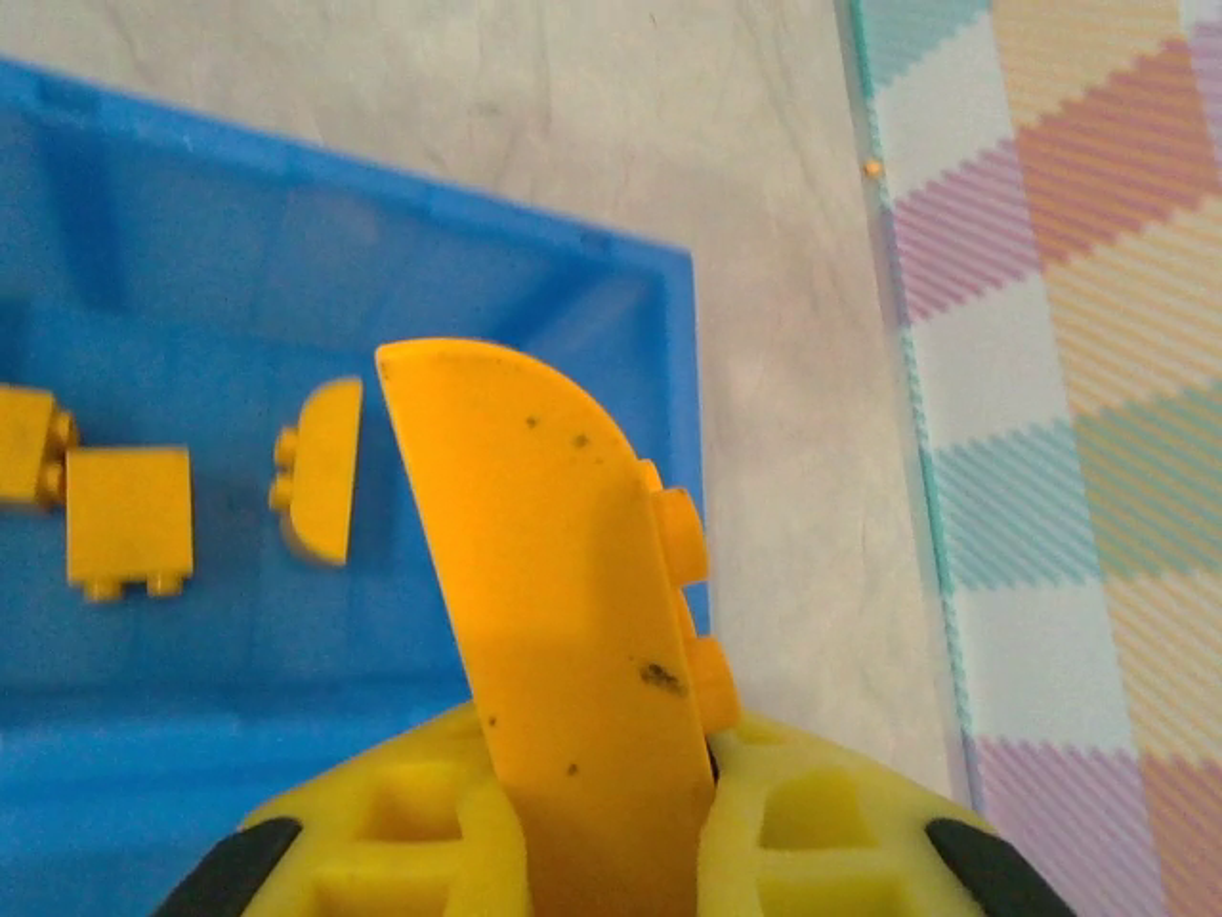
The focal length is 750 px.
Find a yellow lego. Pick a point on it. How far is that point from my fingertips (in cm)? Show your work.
Where the fingertips would meet: pixel (614, 744), depth ≈ 9.3 cm
Yellow lego: pixel (128, 495), depth ≈ 22.3 cm
Ahead = object depth − fingertip depth = 22.3 − 9.3 = 13.0 cm
Right of the fingertips ≈ -14.3 cm
Down from the fingertips ≈ -2.5 cm
Distance = √(ahead² + right² + down²) = √(13.0² + (-14.3)² + (-2.5)²) = 19.5 cm
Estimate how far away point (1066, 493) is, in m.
0.408
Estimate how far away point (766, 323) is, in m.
0.417
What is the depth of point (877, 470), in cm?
43.7
